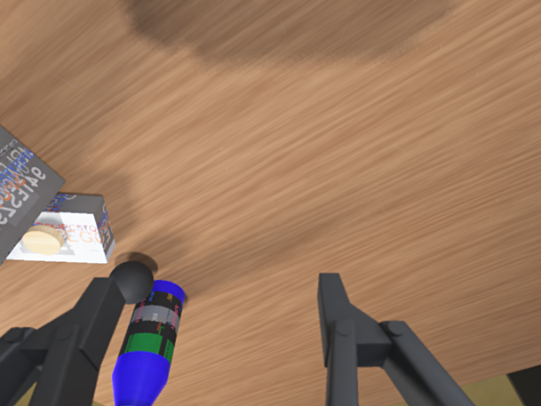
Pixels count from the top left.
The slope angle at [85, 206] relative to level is 90 degrees.
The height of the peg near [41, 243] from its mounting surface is 0.8 cm.
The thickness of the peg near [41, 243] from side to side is 2.9 cm.
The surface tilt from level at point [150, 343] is 90 degrees.
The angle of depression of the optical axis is 53 degrees.
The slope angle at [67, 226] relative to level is 0 degrees.
